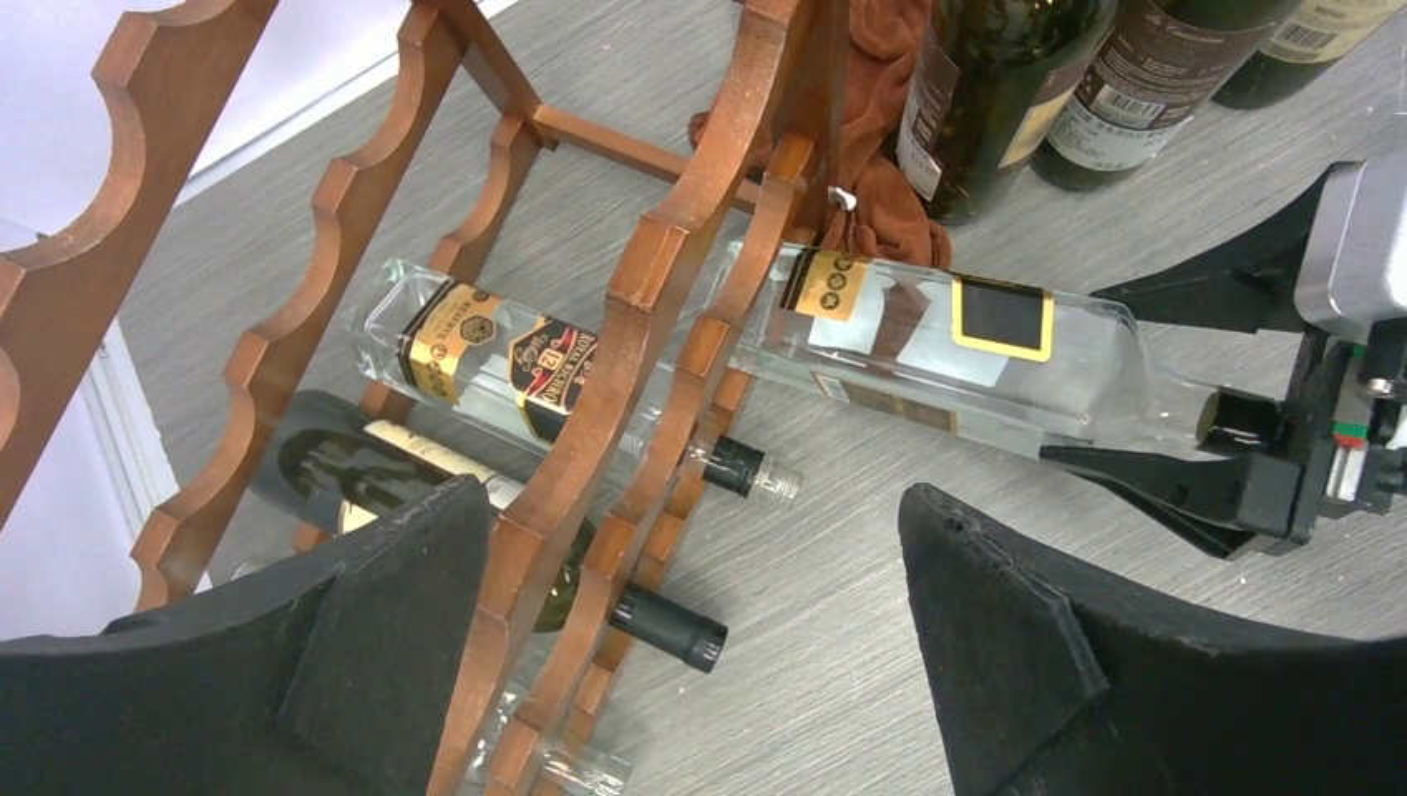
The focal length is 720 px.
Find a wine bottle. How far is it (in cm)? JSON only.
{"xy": [1009, 50], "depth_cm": 28.8}
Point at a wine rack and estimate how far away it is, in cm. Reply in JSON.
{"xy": [178, 50], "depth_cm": 24.9}
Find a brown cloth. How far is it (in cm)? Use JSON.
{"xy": [886, 231], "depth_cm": 42.5}
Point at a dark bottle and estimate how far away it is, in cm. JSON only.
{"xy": [1286, 58], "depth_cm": 38.9}
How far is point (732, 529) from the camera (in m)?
0.452
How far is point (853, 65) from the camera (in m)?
0.434
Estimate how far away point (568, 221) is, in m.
0.496
